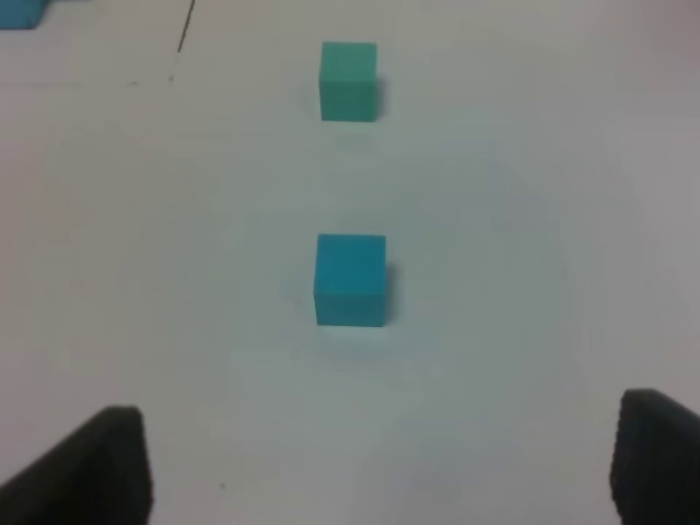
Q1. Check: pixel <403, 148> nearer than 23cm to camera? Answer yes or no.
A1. no

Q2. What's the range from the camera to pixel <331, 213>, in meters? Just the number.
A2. 0.455

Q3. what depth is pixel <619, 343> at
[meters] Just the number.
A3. 0.399

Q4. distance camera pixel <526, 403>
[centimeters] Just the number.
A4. 37.6

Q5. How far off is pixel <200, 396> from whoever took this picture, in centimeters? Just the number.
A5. 37.7

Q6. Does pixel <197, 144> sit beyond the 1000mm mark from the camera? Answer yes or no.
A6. no

